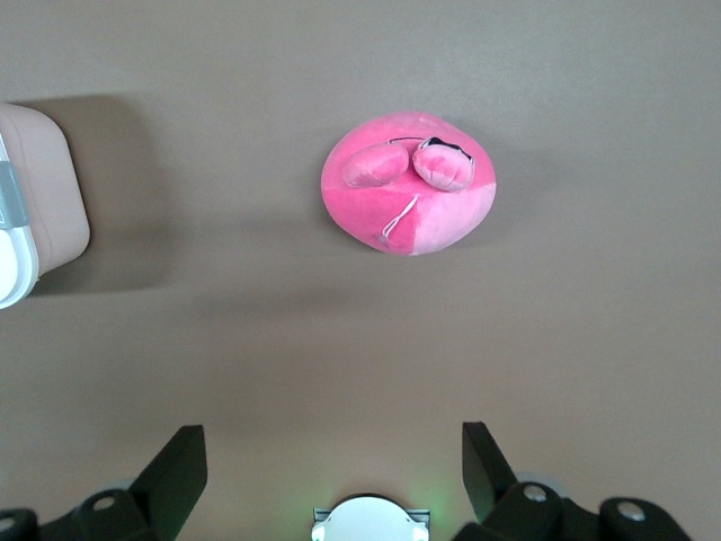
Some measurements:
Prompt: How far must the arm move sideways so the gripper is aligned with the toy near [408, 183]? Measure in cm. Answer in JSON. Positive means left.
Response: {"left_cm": -5.4}

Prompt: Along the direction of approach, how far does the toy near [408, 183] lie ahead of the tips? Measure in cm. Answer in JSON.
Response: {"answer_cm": 25.0}

